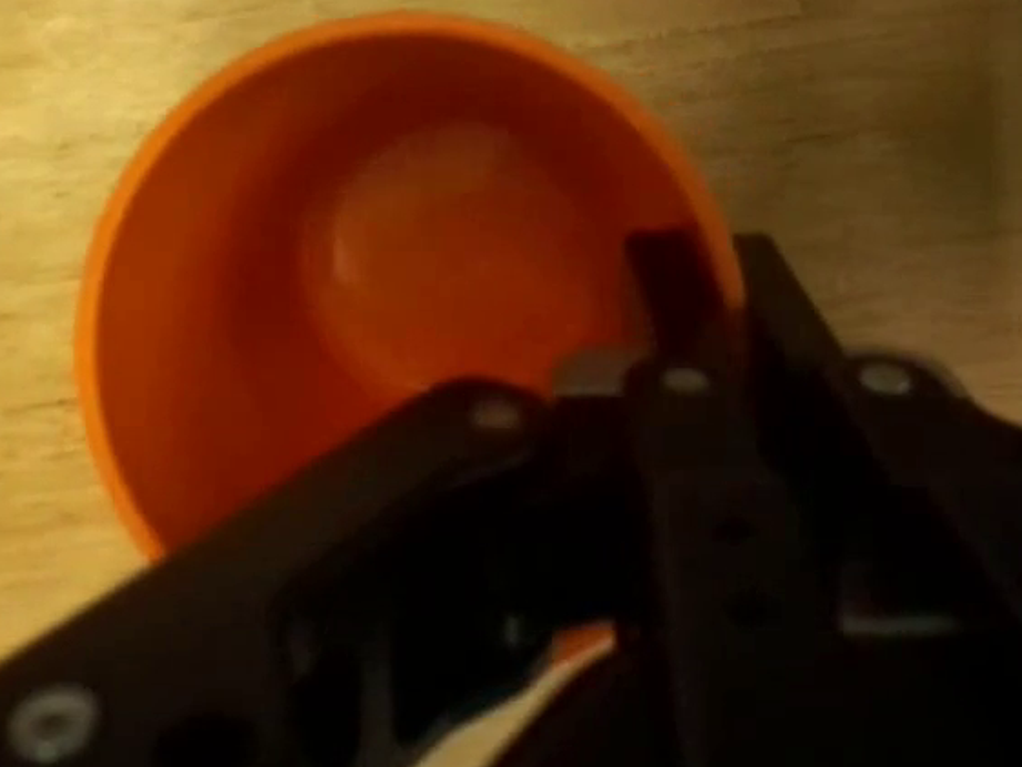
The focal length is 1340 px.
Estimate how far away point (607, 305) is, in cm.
21.5
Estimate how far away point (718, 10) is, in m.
0.231
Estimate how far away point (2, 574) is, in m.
0.240
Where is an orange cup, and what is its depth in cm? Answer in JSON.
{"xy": [412, 252], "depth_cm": 21.5}
